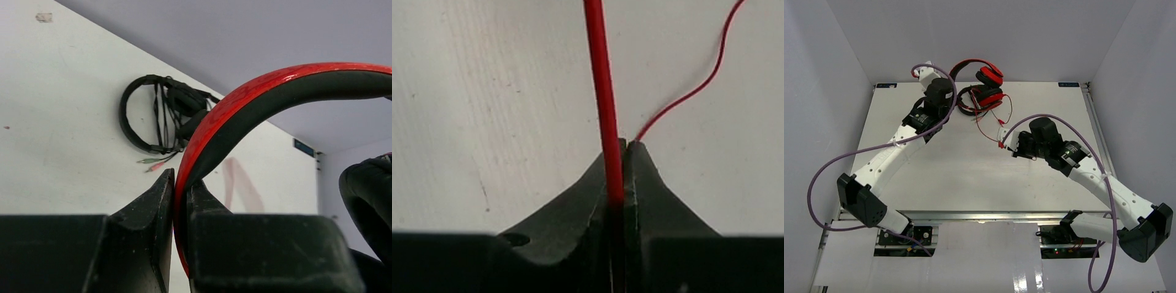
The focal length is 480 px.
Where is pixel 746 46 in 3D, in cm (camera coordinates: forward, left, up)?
(40.0, -13.7, 8.6)

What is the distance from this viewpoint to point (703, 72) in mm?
387

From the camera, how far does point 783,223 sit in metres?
0.454

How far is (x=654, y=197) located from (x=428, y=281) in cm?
6.6

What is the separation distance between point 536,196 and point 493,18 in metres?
0.127

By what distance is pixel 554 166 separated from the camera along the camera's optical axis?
1.165 ft

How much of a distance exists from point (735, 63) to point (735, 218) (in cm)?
13.9

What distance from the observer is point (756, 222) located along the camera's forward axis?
44.0 cm

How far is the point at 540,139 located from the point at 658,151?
3.86 inches

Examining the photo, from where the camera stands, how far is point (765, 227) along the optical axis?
44.6 cm

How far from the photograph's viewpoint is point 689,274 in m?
0.032

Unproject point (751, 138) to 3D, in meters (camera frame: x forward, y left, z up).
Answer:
(0.420, -0.146, 0.007)

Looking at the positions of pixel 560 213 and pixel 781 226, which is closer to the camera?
pixel 560 213

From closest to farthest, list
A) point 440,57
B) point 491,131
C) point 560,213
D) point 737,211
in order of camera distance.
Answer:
point 560,213 → point 440,57 → point 491,131 → point 737,211

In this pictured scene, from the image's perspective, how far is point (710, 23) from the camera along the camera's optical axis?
38.2 cm

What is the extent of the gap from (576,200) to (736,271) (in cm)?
6.6

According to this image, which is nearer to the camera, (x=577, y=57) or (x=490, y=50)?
(x=490, y=50)

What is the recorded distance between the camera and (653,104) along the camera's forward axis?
0.376 metres

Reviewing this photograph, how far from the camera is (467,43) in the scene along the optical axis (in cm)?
31.7

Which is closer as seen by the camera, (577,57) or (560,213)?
(560,213)

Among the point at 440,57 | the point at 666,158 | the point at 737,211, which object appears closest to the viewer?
the point at 440,57

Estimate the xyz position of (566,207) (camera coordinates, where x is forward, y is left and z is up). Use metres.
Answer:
(0.093, 0.004, -0.011)

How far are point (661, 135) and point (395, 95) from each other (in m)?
0.193
